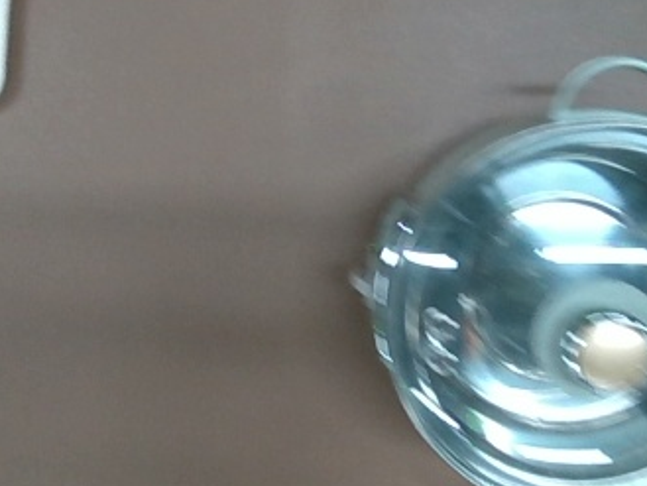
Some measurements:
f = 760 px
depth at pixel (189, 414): 62.8 centimeters
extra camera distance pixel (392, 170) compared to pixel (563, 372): 16.1 centimeters
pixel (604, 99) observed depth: 55.6 centimeters
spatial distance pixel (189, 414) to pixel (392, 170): 26.0 centimeters
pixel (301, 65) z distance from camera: 57.8 centimeters
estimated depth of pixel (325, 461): 62.0 centimeters
